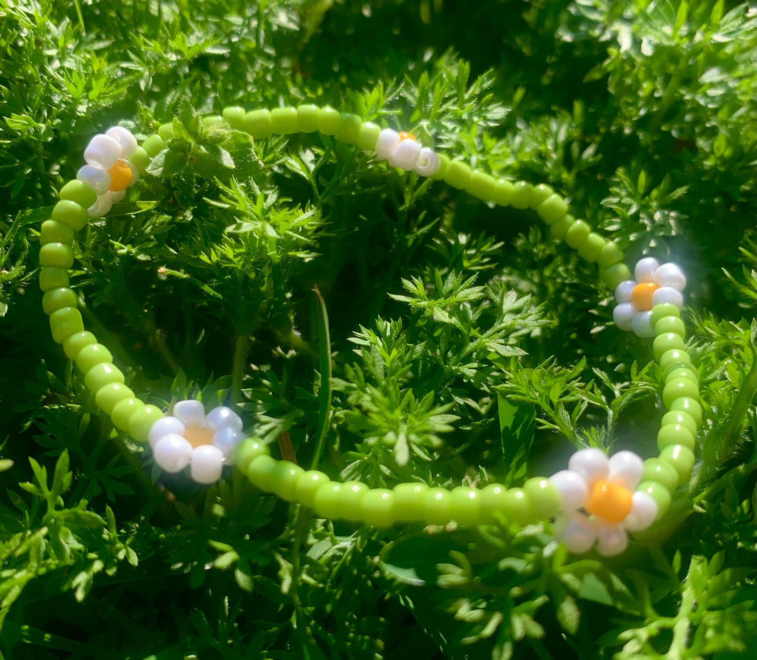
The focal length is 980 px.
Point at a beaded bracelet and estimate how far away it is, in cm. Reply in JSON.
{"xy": [226, 441], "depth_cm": 8.8}
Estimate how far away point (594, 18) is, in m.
0.117
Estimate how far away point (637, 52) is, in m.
0.114
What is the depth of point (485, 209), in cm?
11.9
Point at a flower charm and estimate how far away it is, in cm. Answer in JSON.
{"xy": [602, 501], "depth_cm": 8.2}
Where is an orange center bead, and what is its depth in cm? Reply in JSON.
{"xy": [609, 501], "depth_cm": 8.2}
